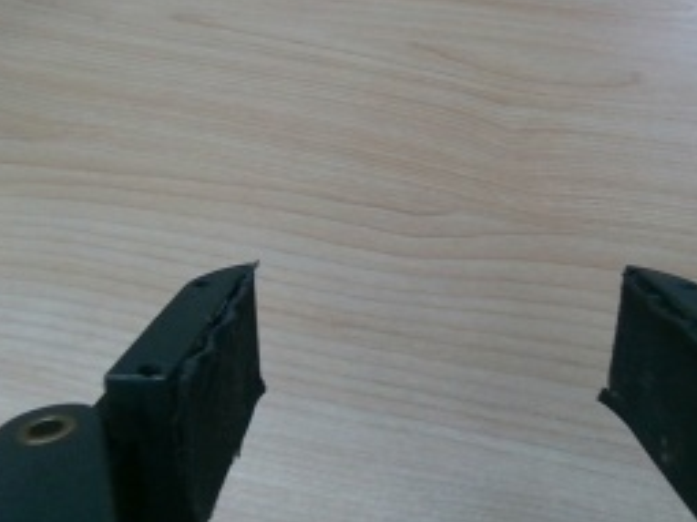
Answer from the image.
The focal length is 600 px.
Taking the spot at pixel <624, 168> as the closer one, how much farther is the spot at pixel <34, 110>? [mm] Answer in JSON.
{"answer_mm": 40}

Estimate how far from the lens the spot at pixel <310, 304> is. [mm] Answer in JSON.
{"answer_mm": 185}

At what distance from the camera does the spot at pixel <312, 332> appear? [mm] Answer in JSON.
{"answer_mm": 180}

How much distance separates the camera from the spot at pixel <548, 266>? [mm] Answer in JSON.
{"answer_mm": 188}

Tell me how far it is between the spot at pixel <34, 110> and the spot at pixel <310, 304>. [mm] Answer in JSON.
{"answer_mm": 154}

